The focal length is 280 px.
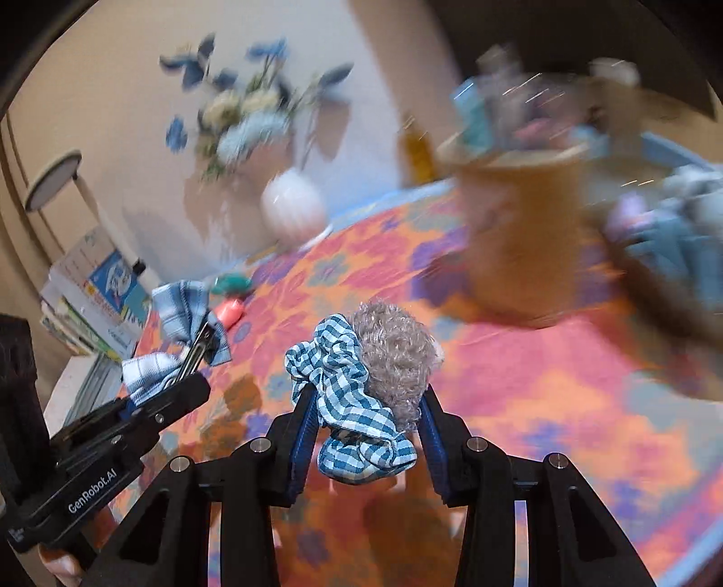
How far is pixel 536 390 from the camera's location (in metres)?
0.14

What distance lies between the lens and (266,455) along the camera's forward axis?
6.5cm

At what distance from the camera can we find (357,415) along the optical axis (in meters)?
0.08

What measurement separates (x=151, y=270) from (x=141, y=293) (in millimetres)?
91

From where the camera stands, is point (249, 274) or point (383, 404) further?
point (249, 274)

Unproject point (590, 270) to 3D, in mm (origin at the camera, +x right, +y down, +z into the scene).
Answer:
(191, -44, 175)

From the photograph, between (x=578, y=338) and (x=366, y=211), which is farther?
(x=366, y=211)

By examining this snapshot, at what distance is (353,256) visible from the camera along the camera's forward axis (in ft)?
1.07

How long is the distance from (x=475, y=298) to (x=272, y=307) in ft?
0.75

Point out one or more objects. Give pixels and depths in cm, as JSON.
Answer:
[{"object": "floral tablecloth", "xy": [542, 384], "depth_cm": 14.1}]

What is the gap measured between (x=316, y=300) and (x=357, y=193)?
0.27 meters

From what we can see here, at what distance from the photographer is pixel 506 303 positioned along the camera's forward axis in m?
0.17

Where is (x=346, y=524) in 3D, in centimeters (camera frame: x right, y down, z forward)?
(-1.1, 11.7, 13.0)

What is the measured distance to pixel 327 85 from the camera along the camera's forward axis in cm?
30.8

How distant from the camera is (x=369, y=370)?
0.294 ft

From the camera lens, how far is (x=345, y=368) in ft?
0.30

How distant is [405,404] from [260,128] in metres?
0.36

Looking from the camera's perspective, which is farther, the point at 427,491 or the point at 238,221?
the point at 238,221
